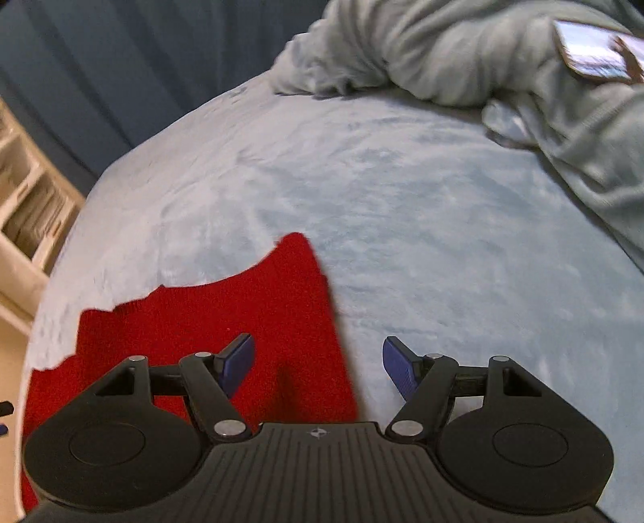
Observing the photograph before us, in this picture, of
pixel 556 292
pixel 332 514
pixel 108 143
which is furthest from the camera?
pixel 108 143

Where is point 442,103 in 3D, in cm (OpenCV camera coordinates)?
(19.3, -26.4, 39.3)

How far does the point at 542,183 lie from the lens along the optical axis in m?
0.256

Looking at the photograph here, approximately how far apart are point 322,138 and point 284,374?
15.47 inches

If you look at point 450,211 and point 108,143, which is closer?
point 450,211

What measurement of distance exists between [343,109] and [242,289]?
1.356 feet

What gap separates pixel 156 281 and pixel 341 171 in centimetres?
30.1

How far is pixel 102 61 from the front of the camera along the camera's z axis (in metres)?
0.677

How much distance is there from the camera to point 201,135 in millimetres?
731

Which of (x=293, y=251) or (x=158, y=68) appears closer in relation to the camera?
(x=293, y=251)

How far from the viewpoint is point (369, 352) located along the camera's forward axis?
0.750ft

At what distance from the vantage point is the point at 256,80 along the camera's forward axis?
89.4 cm

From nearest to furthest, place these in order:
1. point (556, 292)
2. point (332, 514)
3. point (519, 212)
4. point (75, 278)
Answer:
point (332, 514), point (556, 292), point (519, 212), point (75, 278)

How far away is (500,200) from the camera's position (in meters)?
0.266

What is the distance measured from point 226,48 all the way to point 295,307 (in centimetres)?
107.7

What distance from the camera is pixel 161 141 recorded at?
0.888 metres

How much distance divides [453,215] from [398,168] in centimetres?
10.7

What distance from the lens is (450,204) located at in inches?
11.33

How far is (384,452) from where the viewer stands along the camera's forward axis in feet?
0.164

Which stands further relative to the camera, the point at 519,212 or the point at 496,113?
the point at 496,113

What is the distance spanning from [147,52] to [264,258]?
1056mm

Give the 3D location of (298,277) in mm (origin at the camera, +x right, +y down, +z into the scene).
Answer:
(-20, 6, 282)

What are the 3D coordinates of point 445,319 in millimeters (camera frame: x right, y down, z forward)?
(99, 38, 221)
